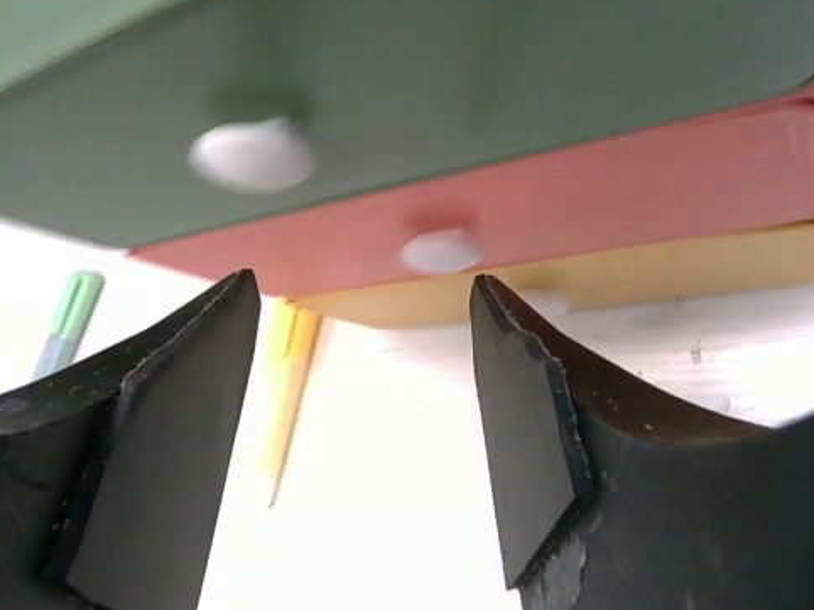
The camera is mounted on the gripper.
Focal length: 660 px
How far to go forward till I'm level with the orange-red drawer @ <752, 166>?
Still 0.009 meters.

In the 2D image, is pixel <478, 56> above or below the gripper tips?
In the 2D image, pixel <478, 56> is above the gripper tips.

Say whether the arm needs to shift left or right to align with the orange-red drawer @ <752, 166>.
Right, I think.

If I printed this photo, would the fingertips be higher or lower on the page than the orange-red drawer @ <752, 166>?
The fingertips are lower in the photo.

